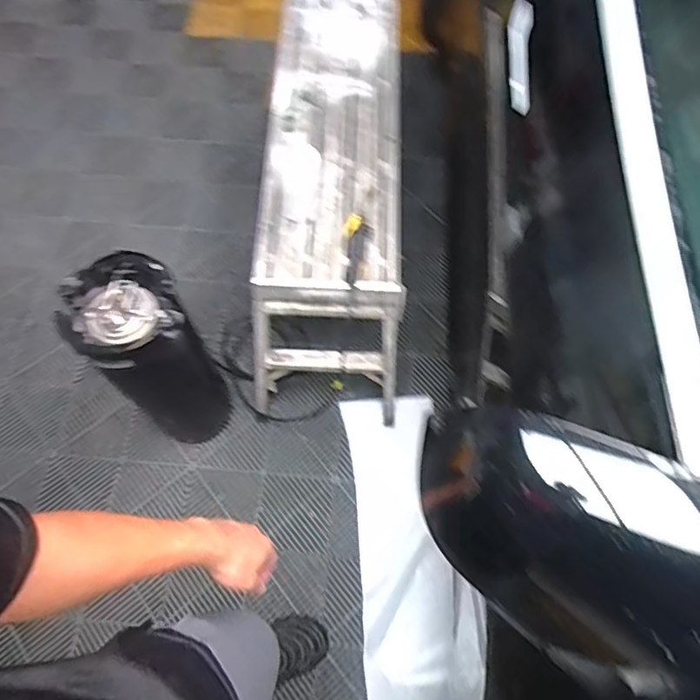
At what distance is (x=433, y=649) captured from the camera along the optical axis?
1.287 meters

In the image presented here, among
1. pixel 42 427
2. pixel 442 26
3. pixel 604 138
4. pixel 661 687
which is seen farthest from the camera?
pixel 442 26

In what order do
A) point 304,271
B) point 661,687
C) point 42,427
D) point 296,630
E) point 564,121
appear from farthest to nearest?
point 42,427 > point 296,630 > point 304,271 > point 564,121 > point 661,687

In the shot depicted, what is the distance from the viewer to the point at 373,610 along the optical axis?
1345 millimetres

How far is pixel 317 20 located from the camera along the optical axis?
1.421 metres

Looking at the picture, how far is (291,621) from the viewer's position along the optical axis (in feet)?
4.244

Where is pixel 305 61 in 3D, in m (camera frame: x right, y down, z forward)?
(-0.117, -0.755, 1.405)

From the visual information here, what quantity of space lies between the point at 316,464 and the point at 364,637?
438mm

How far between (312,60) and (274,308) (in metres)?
0.690

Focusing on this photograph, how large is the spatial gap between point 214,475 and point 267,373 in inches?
13.35

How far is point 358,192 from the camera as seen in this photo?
121.8 cm

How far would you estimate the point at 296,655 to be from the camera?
3.927 ft

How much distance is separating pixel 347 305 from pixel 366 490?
0.583 m

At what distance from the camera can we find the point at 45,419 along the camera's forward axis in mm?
1516

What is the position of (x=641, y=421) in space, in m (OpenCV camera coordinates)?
(0.300, 0.074, 0.553)

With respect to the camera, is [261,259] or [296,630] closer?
[261,259]

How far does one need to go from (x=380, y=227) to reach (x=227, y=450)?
744 mm

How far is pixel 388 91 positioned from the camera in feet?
4.193

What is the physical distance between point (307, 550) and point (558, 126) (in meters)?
1.121

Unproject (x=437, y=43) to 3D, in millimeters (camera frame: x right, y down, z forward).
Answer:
(310, -1086, 1907)

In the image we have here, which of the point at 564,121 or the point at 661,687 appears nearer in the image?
the point at 661,687

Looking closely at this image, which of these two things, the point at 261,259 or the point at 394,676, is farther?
the point at 394,676

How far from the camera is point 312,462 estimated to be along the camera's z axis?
146.7cm
